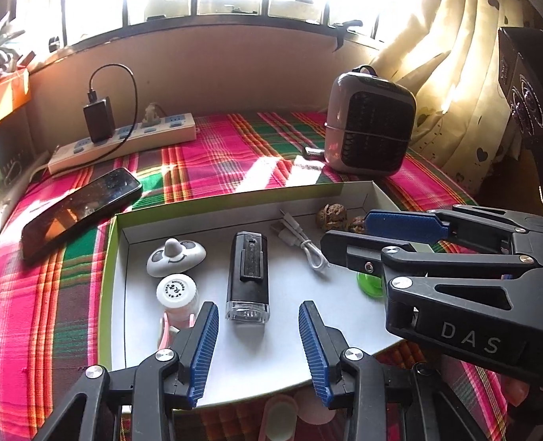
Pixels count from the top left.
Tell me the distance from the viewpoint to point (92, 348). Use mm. About 116 millimeters
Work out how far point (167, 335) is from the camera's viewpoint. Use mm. About 117 millimeters
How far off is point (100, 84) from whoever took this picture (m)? About 0.341 meters
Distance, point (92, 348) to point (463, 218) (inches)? About 9.9 inches
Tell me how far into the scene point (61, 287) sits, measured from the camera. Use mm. About 144 millimeters
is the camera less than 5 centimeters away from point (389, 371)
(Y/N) N
